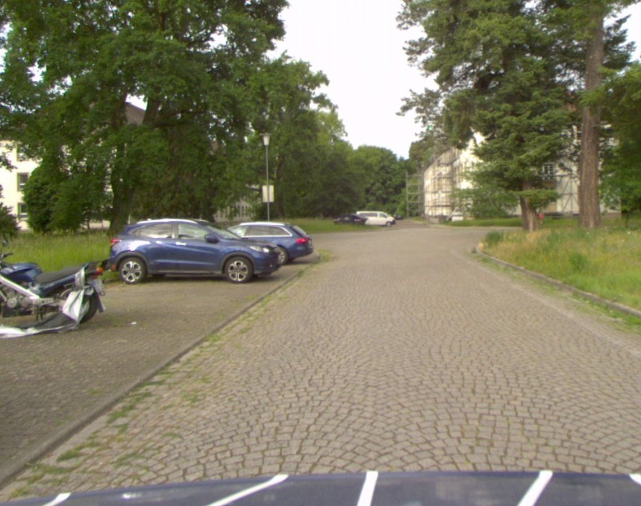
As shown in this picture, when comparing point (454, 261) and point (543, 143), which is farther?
point (543, 143)

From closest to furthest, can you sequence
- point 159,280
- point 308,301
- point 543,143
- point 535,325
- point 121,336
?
1. point 535,325
2. point 121,336
3. point 308,301
4. point 159,280
5. point 543,143

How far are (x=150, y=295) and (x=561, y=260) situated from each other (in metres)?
9.99

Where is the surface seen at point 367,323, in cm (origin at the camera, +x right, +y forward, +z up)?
(76, 794, -106)

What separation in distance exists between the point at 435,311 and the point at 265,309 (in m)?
3.25

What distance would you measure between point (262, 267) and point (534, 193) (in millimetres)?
15171

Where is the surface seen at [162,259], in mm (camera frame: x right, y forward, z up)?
(-3726, 13008, -129)

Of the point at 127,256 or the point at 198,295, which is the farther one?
the point at 127,256

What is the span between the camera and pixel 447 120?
83.7 ft

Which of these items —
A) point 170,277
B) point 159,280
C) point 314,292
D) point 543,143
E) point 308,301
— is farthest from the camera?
point 543,143

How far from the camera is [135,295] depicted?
12206 mm

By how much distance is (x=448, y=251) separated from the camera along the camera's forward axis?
21.4 metres

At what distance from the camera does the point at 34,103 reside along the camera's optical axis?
75.0ft

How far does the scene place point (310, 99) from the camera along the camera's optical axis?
66.9 m

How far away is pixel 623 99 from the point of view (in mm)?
18788

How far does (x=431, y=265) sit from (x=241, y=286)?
666cm

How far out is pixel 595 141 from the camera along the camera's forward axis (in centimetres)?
2192

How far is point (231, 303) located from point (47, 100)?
57.1 ft

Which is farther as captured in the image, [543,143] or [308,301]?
[543,143]

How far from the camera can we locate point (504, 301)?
9571mm

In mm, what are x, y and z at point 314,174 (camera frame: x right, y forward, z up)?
(-424, 67013, 10257)

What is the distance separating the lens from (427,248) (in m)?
23.6

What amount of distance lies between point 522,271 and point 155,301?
9.26 m
